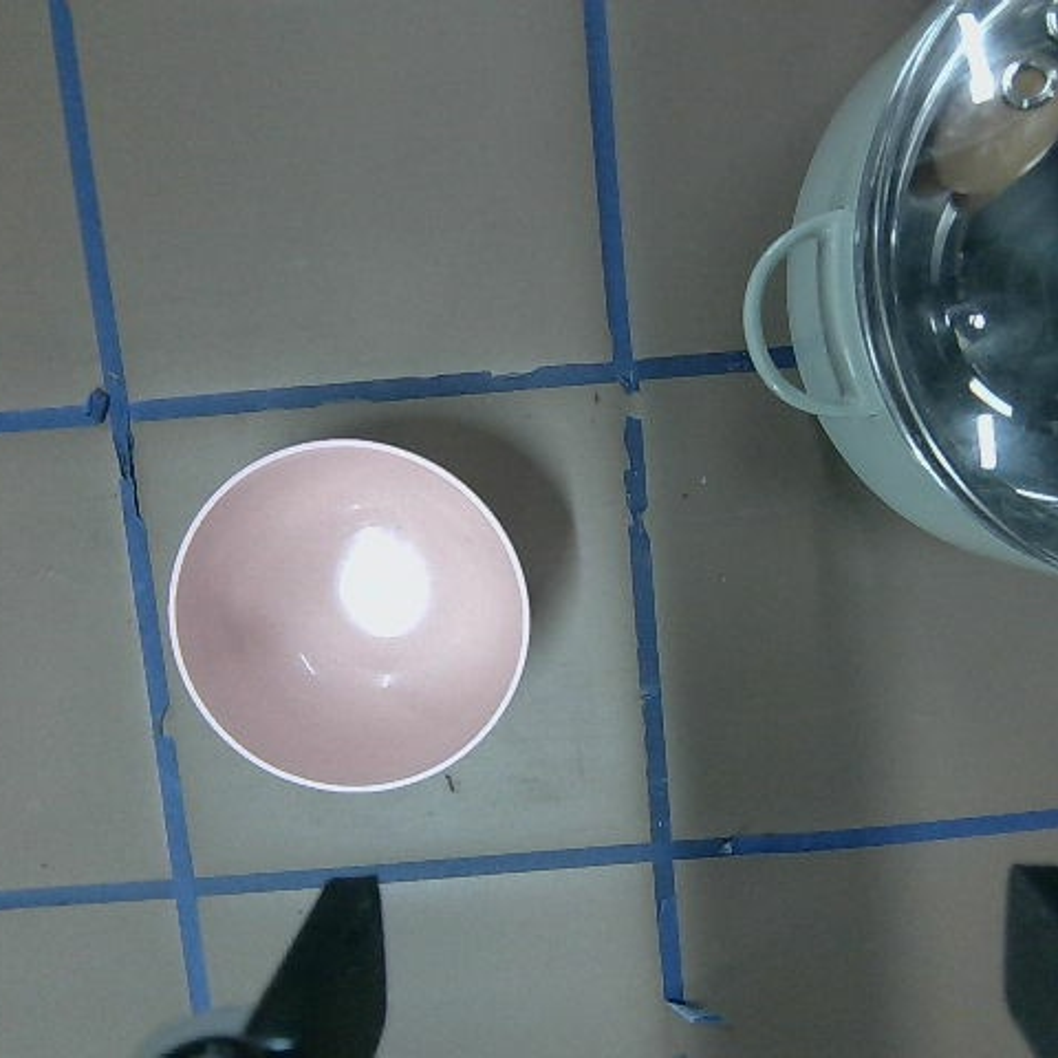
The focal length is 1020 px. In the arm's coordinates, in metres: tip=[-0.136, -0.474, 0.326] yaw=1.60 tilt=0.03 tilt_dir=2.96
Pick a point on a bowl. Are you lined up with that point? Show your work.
Bowl: pixel (349, 594)
Where the gripper would land: (635, 592)
Error right in the image ≈ -0.134 m
Error up in the image ≈ 0.003 m
Image right, in the arm's axes = (cos(yaw), sin(yaw)) = (cos(1.60), sin(1.60)) = (-0.029, 1.000)
Image up, in the arm's axes = (-sin(yaw), cos(yaw)) = (-1.000, -0.029)
Move = error right · image right + error up · image up = -0.134 · (-0.029, 1.000) + 0.003 · (-1.000, -0.029) = (0.001, -0.134) m
New position = tip + move = (-0.136, -0.474) + (0.001, -0.134) = (-0.135, -0.608) m
Distance to move = √(0.001² + (-0.134)²) = 0.134 m
Lined up (within 0.02 m)? 0.134 ≥ 0.02, so no
